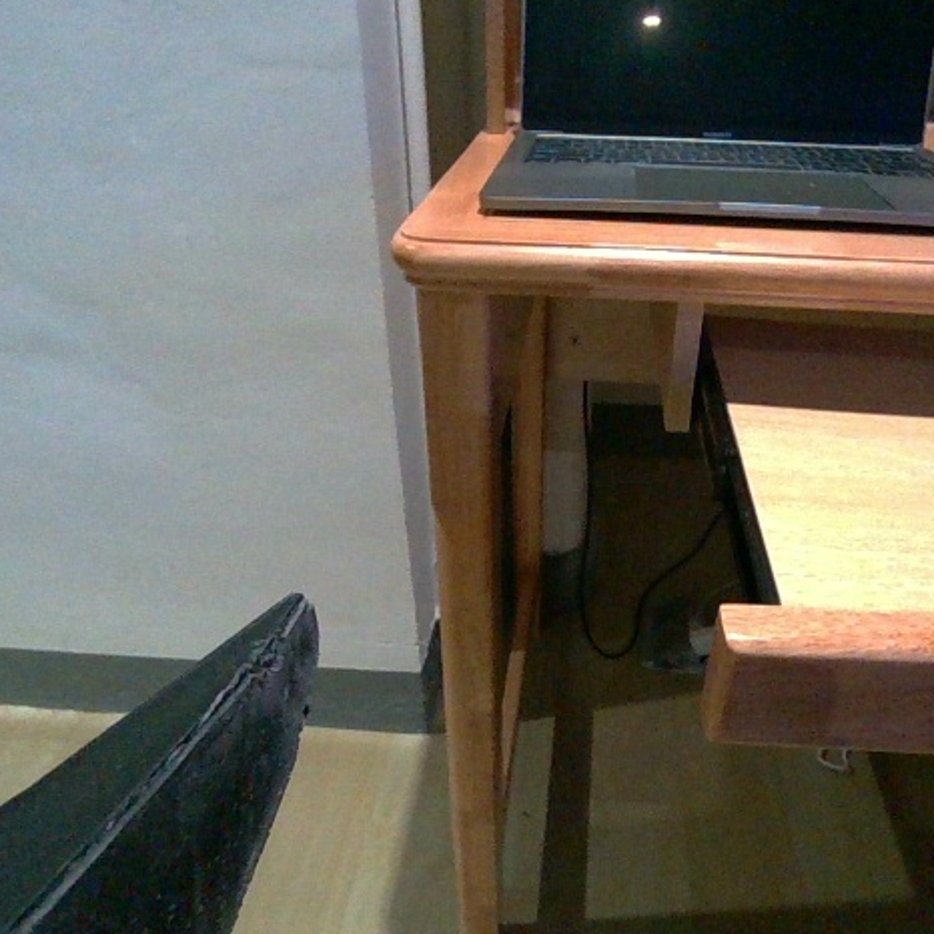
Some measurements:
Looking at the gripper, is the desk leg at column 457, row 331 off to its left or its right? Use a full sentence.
To center on the desk leg at column 457, row 331, the arm must translate left.

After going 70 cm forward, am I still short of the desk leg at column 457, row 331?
No.

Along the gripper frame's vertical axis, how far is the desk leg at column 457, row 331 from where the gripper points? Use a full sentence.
The TCP, moving up or down in the gripper's own frame to center on the desk leg at column 457, row 331, needs to go 7.7 cm down.

